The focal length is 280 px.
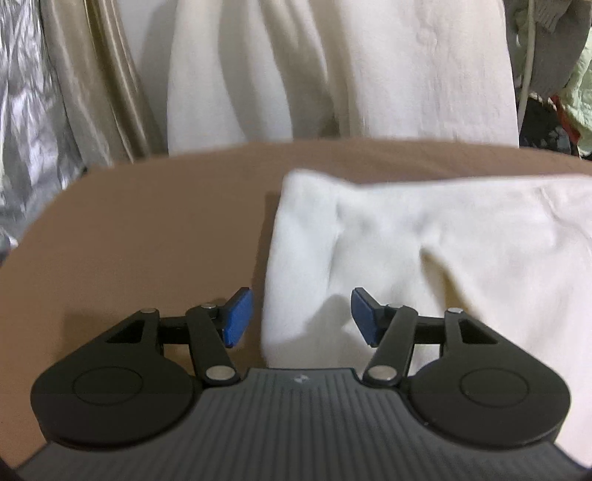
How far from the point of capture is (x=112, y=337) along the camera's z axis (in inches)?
2.88

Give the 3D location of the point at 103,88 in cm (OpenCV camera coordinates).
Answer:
(-64.6, -49.7, 63.0)

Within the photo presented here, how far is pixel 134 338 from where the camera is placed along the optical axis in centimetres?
8.1

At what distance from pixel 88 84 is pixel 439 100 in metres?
0.954

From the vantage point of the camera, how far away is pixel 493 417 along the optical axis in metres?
0.041

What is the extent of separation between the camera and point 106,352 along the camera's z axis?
6.1 centimetres

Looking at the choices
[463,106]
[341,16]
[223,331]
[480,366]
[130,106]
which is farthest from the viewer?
[130,106]

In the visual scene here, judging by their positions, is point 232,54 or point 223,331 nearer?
point 223,331

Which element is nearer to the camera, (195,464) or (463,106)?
(195,464)

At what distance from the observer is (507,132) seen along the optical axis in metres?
0.457

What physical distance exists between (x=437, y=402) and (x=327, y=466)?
0.029 m

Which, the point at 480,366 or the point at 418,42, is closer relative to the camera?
the point at 480,366

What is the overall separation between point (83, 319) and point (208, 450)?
0.205 meters

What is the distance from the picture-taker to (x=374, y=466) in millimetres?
37

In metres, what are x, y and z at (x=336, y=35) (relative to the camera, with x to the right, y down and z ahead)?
(0.054, -0.320, 0.345)

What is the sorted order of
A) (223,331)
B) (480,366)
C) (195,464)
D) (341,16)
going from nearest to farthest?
(195,464) → (480,366) → (223,331) → (341,16)

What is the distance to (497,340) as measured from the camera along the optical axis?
2.73 inches

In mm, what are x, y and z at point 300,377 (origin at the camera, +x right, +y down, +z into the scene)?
(0, 34, 63)

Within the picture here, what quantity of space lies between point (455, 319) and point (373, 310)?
3.5 centimetres

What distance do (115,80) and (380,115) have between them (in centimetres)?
83.7

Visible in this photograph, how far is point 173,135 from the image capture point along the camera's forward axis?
20.16 inches

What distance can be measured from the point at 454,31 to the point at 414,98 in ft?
0.588

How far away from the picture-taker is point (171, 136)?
0.515 metres
